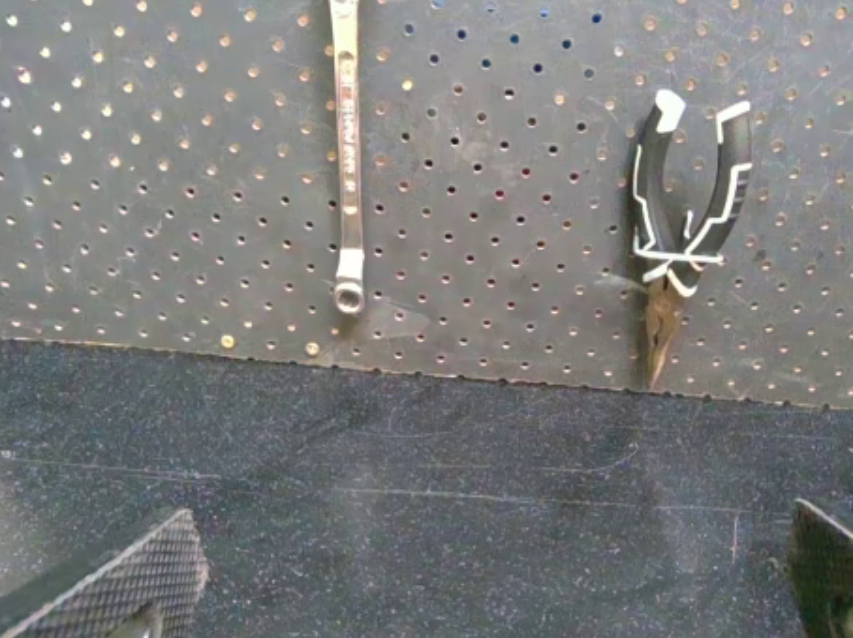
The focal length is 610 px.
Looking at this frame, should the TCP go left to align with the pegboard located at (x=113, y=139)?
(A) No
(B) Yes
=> B
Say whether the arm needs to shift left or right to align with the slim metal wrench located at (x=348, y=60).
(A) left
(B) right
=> A
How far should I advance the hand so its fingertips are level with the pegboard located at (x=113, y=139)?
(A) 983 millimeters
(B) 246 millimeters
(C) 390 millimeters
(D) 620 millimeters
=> B
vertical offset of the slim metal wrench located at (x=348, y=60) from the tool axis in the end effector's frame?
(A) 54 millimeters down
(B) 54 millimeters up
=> B
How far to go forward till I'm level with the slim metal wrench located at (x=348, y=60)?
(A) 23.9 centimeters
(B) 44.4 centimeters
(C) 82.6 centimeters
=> A
